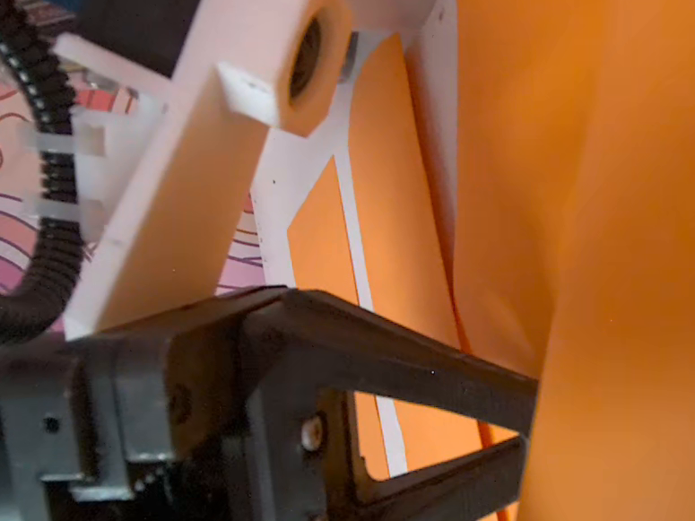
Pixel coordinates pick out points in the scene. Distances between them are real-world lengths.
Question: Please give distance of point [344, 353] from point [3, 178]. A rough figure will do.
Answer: 0.76 m

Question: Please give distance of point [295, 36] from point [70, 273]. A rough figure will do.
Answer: 0.07 m

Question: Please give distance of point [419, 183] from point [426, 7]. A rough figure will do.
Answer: 0.05 m

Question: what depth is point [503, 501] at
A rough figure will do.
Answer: 0.14 m

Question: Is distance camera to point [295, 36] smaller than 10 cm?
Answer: No

